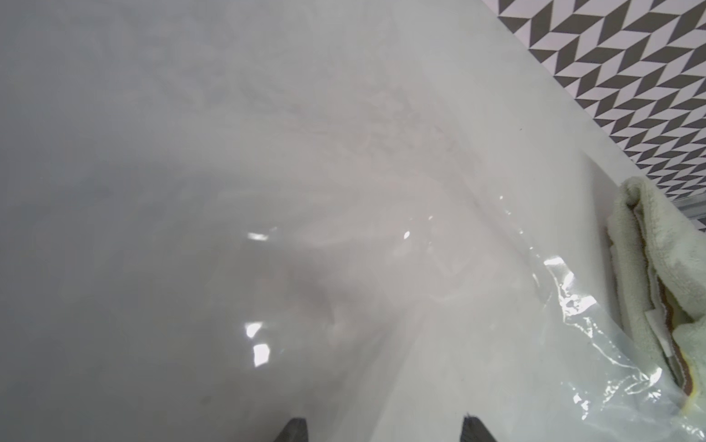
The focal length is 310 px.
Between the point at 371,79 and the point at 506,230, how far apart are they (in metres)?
0.131

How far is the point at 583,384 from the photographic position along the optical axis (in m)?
0.214

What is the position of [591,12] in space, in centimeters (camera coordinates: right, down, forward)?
(23.7, -19.4, 31.5)

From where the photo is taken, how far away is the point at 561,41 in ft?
1.124

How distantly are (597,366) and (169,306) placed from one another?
29.6 cm

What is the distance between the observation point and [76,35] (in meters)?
0.094

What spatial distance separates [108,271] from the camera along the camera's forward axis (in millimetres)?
84

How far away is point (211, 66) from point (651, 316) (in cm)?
35.6

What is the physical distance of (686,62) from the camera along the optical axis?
1.206 ft

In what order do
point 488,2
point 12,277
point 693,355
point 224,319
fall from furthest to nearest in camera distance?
point 488,2 → point 693,355 → point 224,319 → point 12,277

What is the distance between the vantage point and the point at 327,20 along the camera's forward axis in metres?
0.161

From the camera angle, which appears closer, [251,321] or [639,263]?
[251,321]

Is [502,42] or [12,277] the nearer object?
[12,277]

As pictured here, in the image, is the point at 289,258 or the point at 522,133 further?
the point at 522,133

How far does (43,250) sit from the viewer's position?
0.252 ft

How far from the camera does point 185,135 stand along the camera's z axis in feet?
0.345

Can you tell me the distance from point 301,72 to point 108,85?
0.074m

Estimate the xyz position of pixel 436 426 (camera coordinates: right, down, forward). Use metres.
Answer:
(0.039, 0.090, 0.138)

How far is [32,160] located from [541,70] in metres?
0.432

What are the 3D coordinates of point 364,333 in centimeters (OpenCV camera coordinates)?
(0.5, 4.5, 12.8)

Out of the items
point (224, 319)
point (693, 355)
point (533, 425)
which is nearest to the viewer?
point (224, 319)

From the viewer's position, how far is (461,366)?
0.510 ft

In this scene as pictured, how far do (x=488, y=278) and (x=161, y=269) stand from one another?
0.168 m
